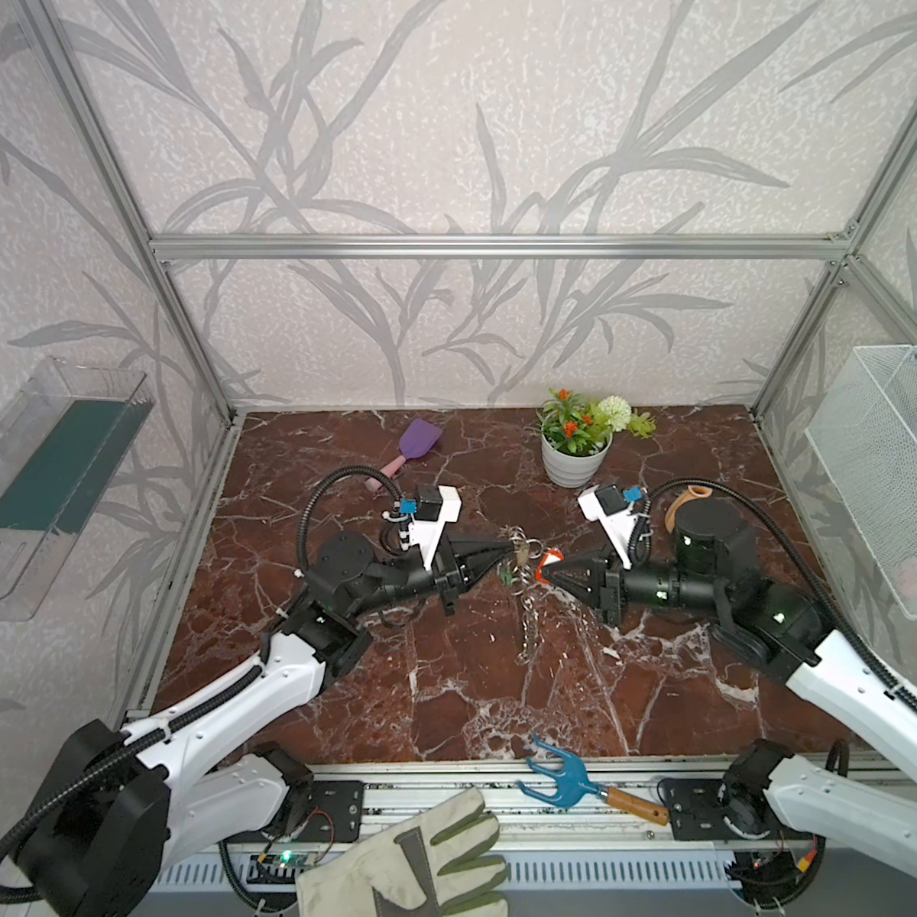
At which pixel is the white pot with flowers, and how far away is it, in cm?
(575, 437), 99.3 cm
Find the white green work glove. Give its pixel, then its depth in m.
(442, 863), 0.709 m
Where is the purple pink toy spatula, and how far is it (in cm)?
(419, 437), 117.5 cm
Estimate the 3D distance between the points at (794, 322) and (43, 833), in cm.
129.3
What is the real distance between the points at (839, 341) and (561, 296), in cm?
51.2
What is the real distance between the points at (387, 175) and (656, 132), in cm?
41.5
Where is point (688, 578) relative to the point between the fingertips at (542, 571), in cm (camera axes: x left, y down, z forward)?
-13.9, -1.1, -8.9
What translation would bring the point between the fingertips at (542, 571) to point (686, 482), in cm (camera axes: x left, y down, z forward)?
-15.0, -10.8, -5.3
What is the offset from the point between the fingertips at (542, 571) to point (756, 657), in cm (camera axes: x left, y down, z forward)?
-17.3, 4.6, -15.9
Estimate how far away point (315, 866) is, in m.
0.71
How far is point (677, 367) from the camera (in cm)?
120.4
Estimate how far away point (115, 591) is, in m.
0.90
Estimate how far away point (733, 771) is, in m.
0.69
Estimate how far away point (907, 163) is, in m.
0.84
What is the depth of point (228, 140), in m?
0.85
